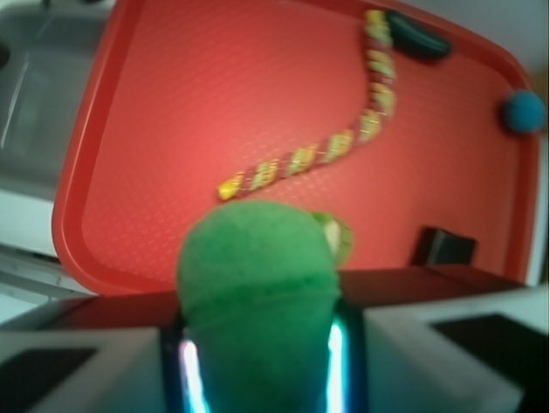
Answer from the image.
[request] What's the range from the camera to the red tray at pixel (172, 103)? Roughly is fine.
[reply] 24 centimeters.
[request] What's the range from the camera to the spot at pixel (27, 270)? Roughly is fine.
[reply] 22 centimeters.
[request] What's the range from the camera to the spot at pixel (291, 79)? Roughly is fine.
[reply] 25 centimeters.
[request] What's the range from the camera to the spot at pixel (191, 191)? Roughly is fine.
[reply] 24 centimeters.
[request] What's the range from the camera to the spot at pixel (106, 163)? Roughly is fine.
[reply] 24 centimeters.
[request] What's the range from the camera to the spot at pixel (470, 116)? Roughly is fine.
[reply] 26 centimeters.
